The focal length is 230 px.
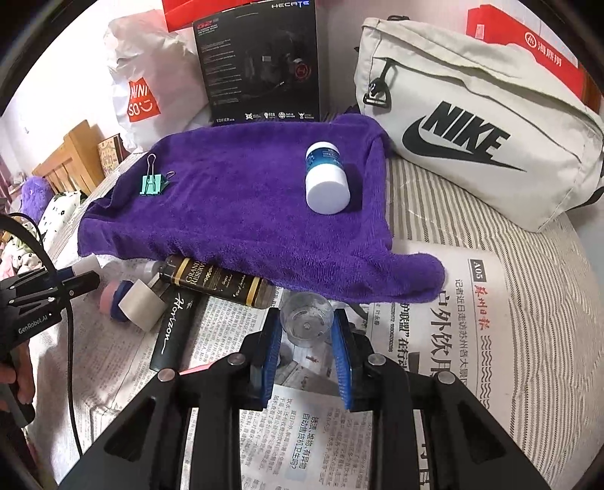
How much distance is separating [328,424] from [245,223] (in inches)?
6.56

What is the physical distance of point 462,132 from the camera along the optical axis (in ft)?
0.57

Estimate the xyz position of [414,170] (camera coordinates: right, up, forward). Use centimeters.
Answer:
(13.0, 10.4, 24.7)

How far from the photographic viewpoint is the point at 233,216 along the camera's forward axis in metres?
0.20

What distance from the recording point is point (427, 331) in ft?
0.43

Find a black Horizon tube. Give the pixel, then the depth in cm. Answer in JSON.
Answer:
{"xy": [172, 328], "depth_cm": 13.3}

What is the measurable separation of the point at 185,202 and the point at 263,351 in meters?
0.21

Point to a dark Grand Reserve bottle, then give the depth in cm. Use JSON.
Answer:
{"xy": [215, 281], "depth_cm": 14.9}

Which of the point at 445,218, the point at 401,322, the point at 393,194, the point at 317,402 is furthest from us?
the point at 393,194

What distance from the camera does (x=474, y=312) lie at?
131 millimetres

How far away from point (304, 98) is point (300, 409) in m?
0.39

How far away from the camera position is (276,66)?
0.873 ft

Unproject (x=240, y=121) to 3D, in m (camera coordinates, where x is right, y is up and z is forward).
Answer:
(-0.123, 0.249, 0.362)

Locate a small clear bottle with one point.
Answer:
[307,324]

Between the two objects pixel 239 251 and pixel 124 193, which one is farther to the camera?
pixel 124 193

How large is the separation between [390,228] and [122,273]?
261 mm

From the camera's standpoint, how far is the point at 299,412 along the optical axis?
11.0 centimetres

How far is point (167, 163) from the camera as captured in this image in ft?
0.95

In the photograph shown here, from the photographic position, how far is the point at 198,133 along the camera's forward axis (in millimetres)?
288

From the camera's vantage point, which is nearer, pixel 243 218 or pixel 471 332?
pixel 471 332
